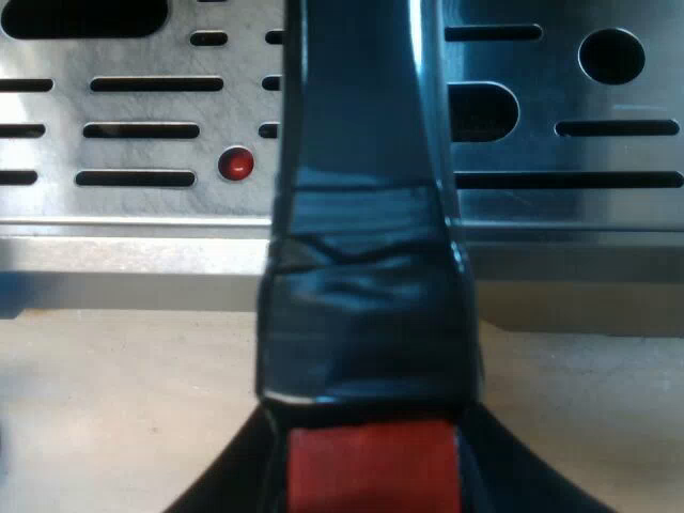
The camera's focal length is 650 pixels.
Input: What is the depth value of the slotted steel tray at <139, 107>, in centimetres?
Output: 20.4cm
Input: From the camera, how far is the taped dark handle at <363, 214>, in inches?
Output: 3.6in
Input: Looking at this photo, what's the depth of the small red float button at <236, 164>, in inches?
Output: 7.8in
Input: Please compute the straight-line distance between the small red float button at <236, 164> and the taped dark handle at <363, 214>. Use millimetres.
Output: 114mm
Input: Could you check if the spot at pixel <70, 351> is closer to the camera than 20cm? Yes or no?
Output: no
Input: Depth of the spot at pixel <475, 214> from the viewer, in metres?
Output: 0.185m
